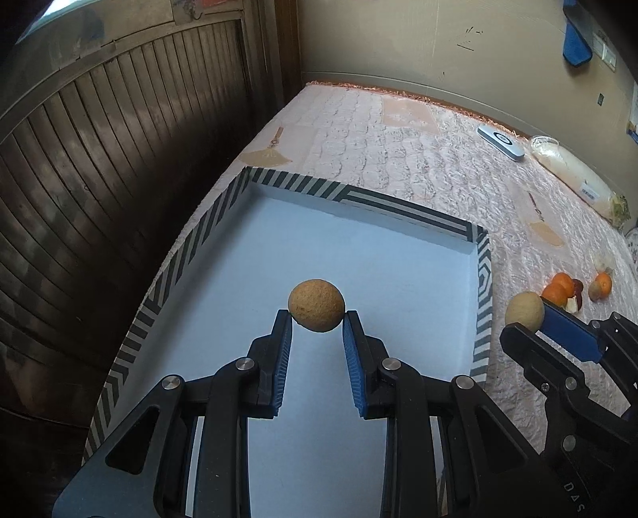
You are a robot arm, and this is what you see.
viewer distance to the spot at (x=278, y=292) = 18cm
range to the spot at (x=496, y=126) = 38cm
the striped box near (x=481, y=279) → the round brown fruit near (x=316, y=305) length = 14cm
